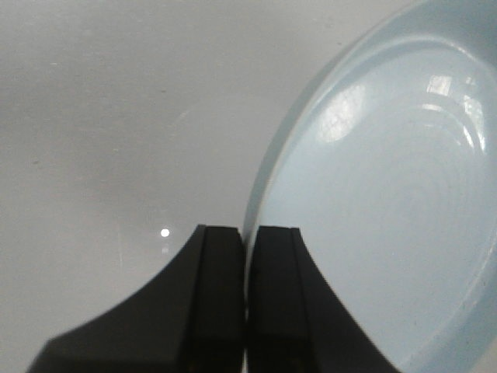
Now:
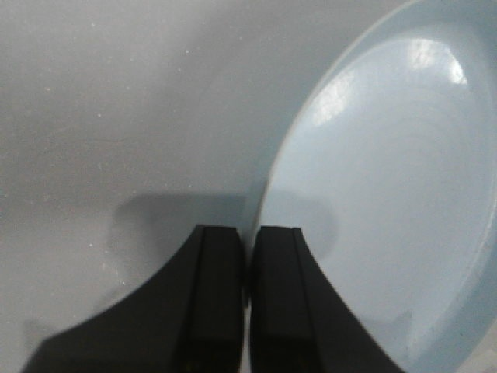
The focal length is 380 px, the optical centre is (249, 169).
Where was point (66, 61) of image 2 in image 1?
[264, 135]
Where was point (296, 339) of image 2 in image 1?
on the gripper
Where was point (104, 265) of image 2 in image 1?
hidden
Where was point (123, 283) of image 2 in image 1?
hidden
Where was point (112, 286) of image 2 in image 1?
hidden
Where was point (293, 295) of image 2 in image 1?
on the gripper
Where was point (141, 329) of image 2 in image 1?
on the gripper
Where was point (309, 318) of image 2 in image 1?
on the gripper
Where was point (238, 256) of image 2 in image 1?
on the gripper
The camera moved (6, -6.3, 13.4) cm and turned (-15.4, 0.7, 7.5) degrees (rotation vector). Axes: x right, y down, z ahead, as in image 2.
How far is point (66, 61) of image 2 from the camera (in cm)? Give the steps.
In image 1: (264, 135)
Lens distortion: small
With the camera's turn undone = (264, 135) rotated by (15.4, -0.7, -7.5) degrees = (248, 26)
Disparity in x = 248 - 66 = 182 px
Pixels from centre = 248 - 249 = -1 px
Depth = (focal length * move right - pixels from centre * move ahead) / disparity = (380 * 6 - (-1) * 13.4) / 182 = (2280 - (-13.4)) / 182 = 2293.4 / 182 = 12.6 cm
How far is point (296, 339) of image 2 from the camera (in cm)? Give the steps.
In image 1: it moves with the camera, so can't triangulate
Estimated depth: about 7.1 cm
